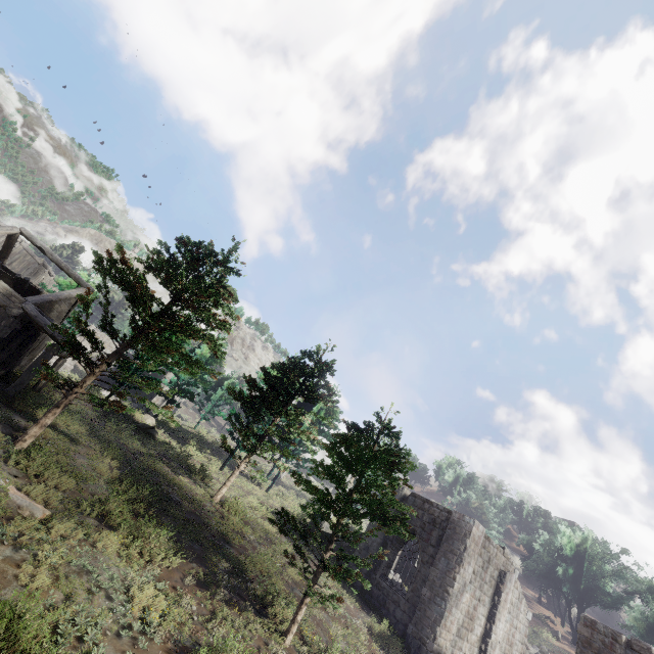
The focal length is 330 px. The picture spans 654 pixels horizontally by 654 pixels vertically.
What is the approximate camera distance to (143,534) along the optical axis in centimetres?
988

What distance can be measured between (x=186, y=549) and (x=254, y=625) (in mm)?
3588

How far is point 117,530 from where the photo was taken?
9.82 metres

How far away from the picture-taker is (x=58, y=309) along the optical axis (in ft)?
63.7

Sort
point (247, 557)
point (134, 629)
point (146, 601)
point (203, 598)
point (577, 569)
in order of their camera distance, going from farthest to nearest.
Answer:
point (577, 569) → point (247, 557) → point (203, 598) → point (146, 601) → point (134, 629)

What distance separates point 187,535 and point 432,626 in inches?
478

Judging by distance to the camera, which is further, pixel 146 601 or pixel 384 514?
pixel 384 514

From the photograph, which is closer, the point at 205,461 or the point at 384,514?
the point at 384,514

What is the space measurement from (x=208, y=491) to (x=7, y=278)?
18.7 m

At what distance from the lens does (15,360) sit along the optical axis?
18.1m

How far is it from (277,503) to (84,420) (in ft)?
52.3

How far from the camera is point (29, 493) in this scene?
29.2ft

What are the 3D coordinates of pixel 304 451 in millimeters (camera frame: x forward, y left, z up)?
(30922, 2174, -11741)

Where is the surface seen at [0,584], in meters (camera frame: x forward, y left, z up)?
(6.18, 6.17, -4.86)

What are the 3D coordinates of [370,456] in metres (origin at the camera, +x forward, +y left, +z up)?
(11.24, -1.49, -4.44)

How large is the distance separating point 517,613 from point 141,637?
77.1ft

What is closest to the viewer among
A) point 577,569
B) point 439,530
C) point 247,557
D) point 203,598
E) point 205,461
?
point 203,598

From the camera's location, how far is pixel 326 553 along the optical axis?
35.4 ft

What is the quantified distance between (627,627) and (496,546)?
28.3m

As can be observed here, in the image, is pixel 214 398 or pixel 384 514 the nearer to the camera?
pixel 384 514

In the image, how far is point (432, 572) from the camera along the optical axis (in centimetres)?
1667

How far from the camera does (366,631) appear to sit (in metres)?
14.0

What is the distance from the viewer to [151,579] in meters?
8.99
